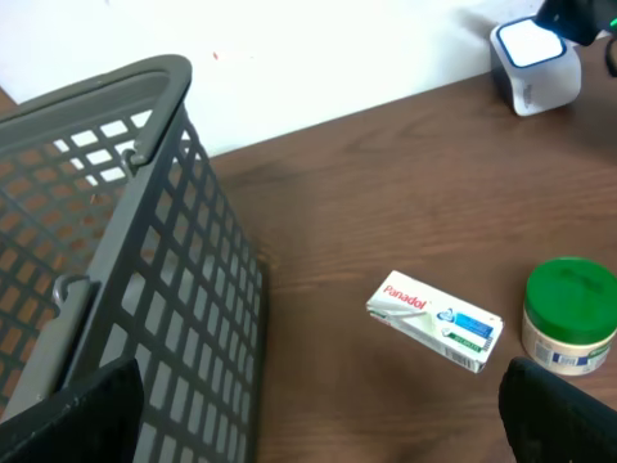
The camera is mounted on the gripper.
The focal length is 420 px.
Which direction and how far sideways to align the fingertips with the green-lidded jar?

18.8 centimetres to the right

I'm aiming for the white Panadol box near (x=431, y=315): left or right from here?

right

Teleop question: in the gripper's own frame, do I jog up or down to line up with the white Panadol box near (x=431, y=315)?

down

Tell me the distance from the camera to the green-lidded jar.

30.8 centimetres

